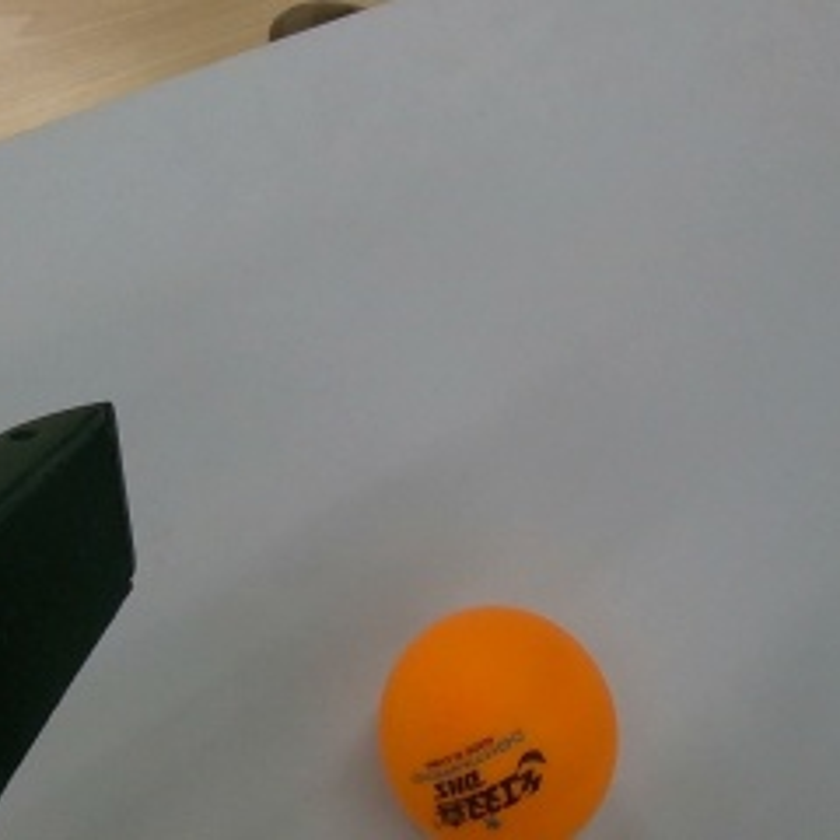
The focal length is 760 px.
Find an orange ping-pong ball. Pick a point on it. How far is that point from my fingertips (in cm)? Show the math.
Where the fingertips would meet: pixel (488, 433), depth ≈ 11.2 cm
Orange ping-pong ball: pixel (498, 722), depth ≈ 11.2 cm
Ahead = object depth - fingertip depth = 11.2 - 11.2 = 0.0 cm
Right of the fingertips ≈ 0.2 cm
Down from the fingertips ≈ 4.3 cm
Straight-line distance = √(ahead² + right² + down²) = √(0.0² + 0.2² + 4.3²) = 4.3 cm
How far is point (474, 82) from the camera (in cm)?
25.2
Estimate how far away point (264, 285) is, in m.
0.198
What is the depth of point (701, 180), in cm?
24.0
